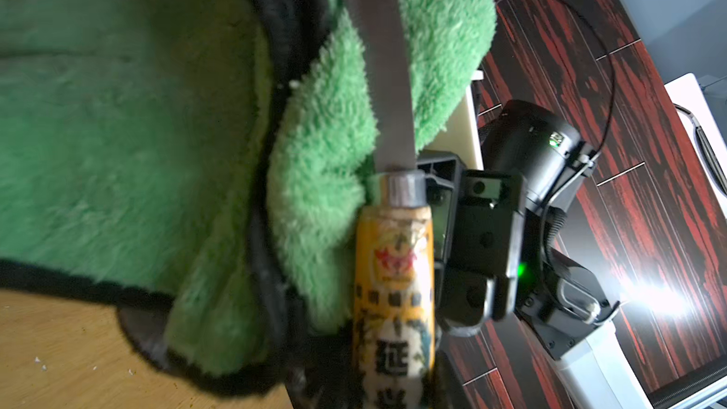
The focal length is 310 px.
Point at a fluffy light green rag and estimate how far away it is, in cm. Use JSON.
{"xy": [105, 85], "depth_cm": 8.1}
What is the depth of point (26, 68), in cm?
8.0
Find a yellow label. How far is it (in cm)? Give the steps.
Location: (393, 317)
Endpoints: (353, 334), (434, 335)
Apparent size = sqrt((434 - 353)^2 + (335 - 334)^2) = 81 px
True size: about 1.7 cm
Depth = focal length * true size / apparent size = 310 * 1.7 / 81 = 6.5 cm
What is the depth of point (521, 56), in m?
0.660
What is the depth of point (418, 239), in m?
0.066
